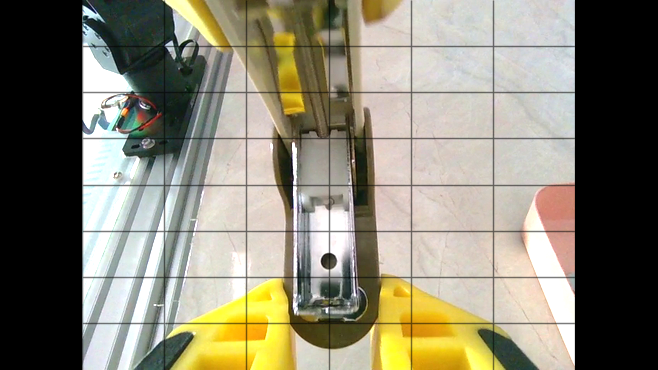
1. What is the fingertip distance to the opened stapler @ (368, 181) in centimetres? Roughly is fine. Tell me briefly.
About 4 cm.
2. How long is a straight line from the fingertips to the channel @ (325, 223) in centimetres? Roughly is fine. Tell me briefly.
The gap is 3 cm.
